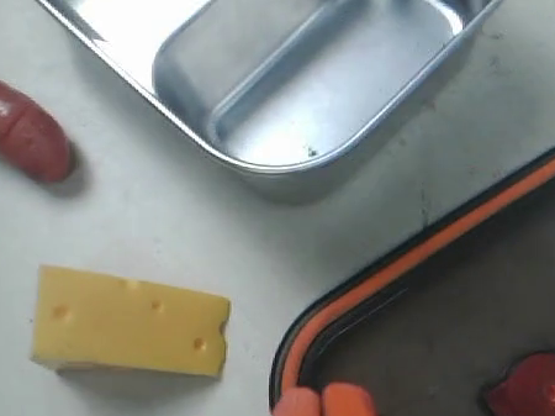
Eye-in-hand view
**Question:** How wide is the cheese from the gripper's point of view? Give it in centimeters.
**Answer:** Approximately 3.3 centimeters

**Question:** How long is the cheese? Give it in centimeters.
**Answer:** Approximately 7.1 centimeters

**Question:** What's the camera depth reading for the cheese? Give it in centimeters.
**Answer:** Approximately 22.4 centimeters

